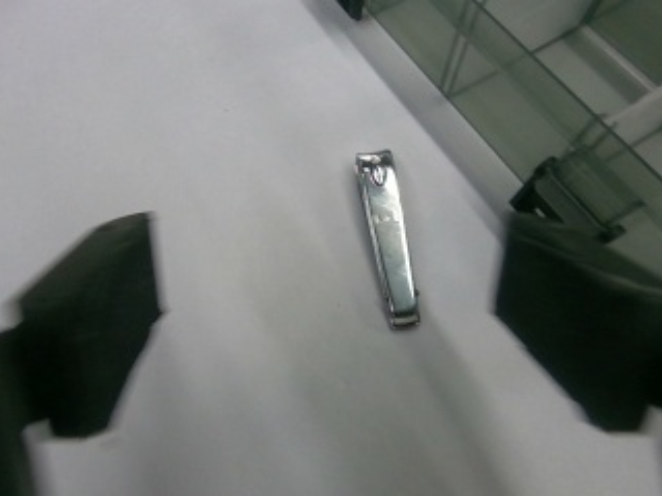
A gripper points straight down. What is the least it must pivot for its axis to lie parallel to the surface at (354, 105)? Approximately 90°.
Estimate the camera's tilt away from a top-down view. Approximately 20°.
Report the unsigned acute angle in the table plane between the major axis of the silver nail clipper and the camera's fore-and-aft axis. Approximately 11°.
